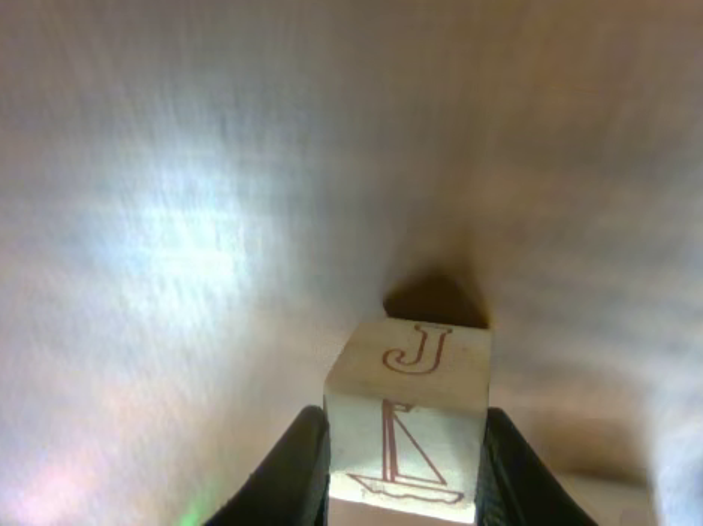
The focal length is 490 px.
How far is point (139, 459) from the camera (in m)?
0.213
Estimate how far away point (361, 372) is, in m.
0.088
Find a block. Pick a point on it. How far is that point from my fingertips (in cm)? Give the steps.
Where the fingertips would meet: pixel (401, 433), depth ≈ 9.5 cm
Block: pixel (409, 378), depth ≈ 8.8 cm
Ahead = object depth - fingertip depth = 8.8 - 9.5 = -0.7 cm
Right of the fingertips ≈ 0.1 cm
Down from the fingertips ≈ -1.3 cm
Straight-line distance = √(ahead² + right² + down²) = √((-0.7)² + 0.1² + (-1.3)²) = 1.5 cm
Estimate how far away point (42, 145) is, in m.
0.118
